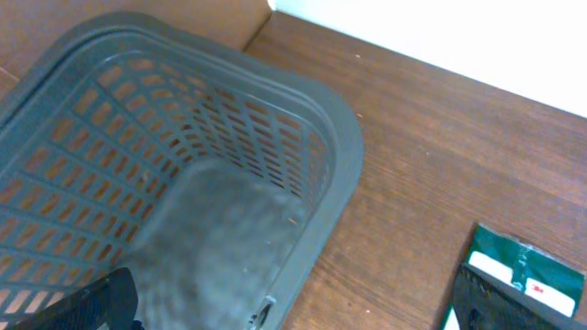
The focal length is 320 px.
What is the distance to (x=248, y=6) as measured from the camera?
614 millimetres

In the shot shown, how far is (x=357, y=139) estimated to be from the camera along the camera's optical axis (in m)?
0.220

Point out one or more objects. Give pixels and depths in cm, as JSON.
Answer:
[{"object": "grey slotted plastic basket", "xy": [177, 180], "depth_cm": 51.3}]

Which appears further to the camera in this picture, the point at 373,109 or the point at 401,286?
the point at 373,109

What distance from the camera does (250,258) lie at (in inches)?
18.00

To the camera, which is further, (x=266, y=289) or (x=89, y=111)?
(x=266, y=289)

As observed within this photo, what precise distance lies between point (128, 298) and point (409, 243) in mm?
441

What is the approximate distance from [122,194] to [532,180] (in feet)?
1.958

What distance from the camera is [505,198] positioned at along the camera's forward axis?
476 mm

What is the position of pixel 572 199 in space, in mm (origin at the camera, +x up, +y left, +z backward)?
(-50, -412, -464)

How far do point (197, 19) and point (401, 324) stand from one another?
543mm

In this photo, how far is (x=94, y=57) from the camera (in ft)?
1.014

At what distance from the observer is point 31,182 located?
305 millimetres

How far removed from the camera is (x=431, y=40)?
543 mm

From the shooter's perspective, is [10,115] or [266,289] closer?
[10,115]

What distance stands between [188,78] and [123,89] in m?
0.094

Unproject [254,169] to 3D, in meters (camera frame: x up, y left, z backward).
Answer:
(-0.007, 0.058, -0.476)

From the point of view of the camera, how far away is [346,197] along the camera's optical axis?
0.671 ft
